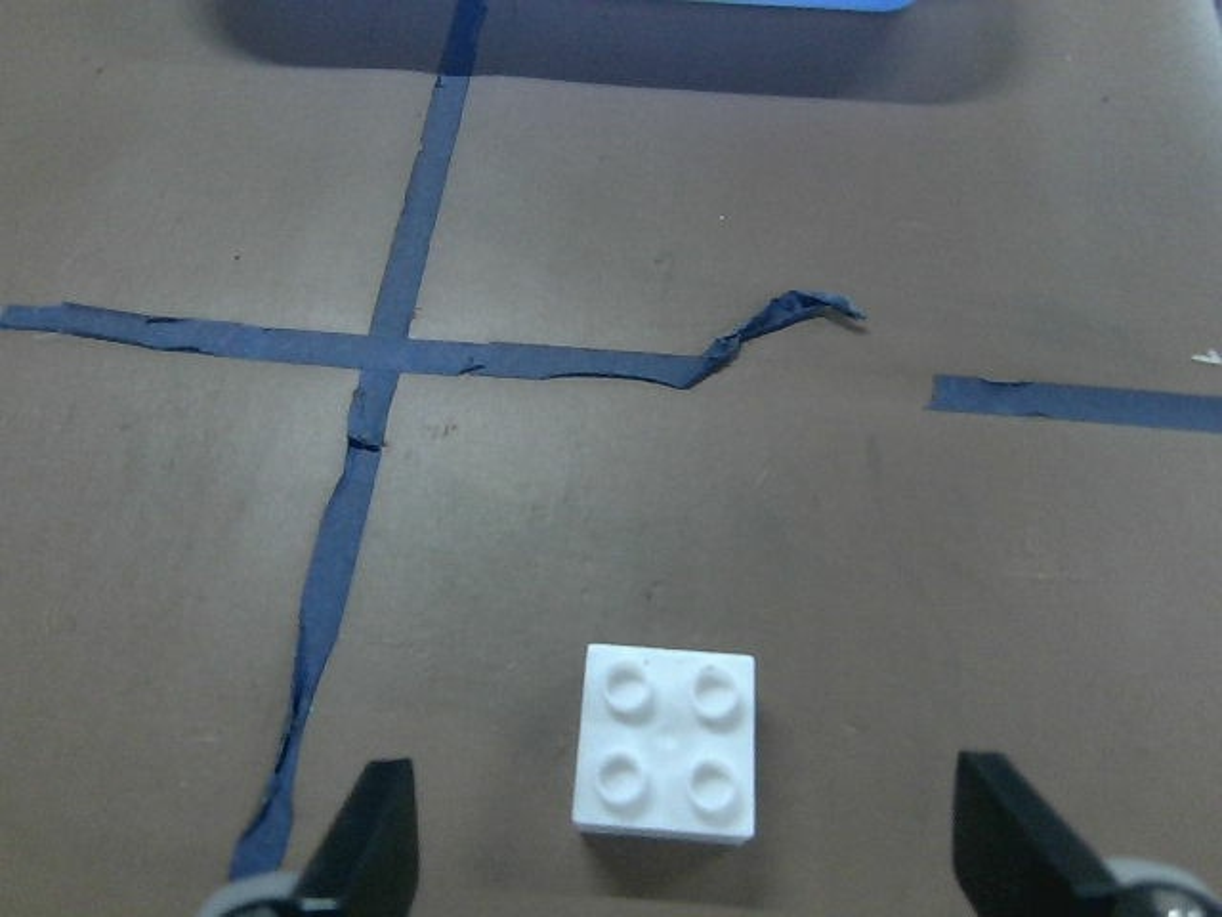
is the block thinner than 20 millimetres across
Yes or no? No.
